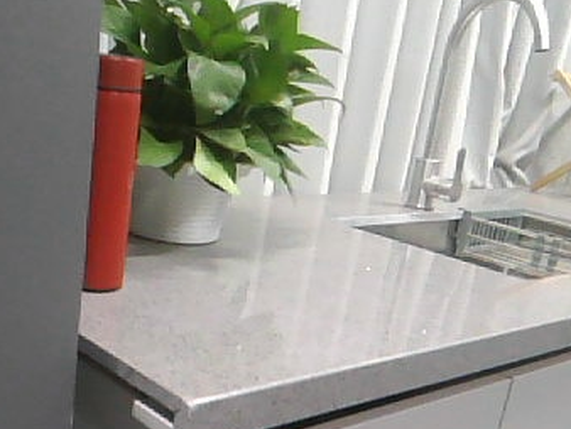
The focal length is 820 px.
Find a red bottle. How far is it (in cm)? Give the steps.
Position in the image: (114, 174)
Endpoints: (105, 291), (123, 56)
Apparent size = √((123 − 105)² + (291 − 56)²) = 236 px
Real size ≈ 23.5 cm
Depth = focal length × real size / apparent size = 820 × 23.5 / 236 = 81.7 cm
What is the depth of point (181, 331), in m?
0.778
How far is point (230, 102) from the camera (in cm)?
93.9
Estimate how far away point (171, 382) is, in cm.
66.2
